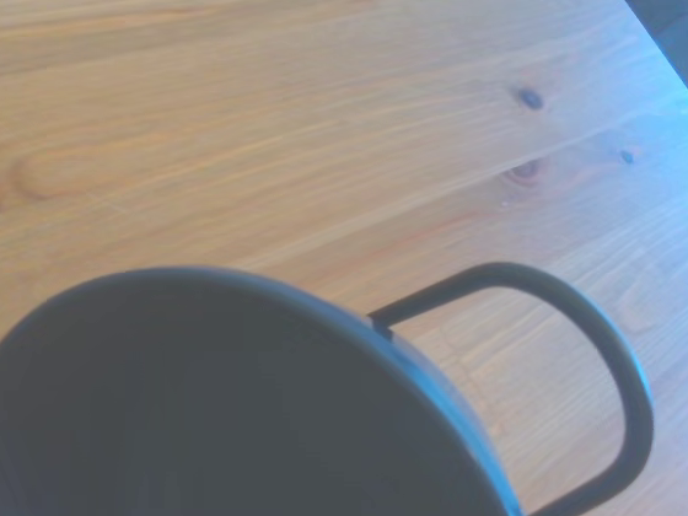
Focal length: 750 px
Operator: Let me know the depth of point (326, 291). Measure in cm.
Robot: 26.9
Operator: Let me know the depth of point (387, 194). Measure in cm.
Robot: 30.1
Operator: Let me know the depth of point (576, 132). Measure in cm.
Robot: 37.0
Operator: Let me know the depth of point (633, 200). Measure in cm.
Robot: 36.6
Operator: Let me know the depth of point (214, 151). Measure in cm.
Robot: 27.4
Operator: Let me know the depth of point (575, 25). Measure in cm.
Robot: 40.9
